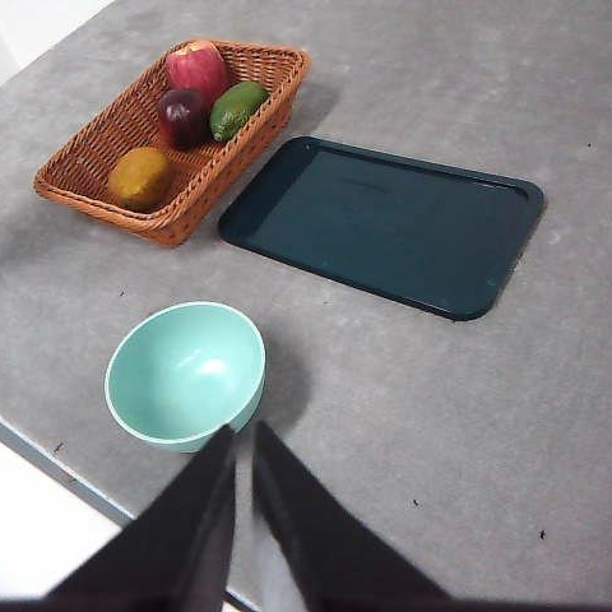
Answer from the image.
<question>Tell me the actual length of the tray near (385, 223).
(1) 45 cm (2) 10 cm (3) 27 cm (4) 16 cm</question>
<answer>3</answer>
<question>If you measured straight from the bowl near (186, 372) to the orange-brown fruit near (140, 177) with a ruler, what would you get?
(1) 22 cm (2) 47 cm (3) 10 cm (4) 99 cm</question>
<answer>1</answer>
<question>Say the depth of the orange-brown fruit near (140, 177).
(1) 123 cm (2) 57 cm</question>
<answer>2</answer>
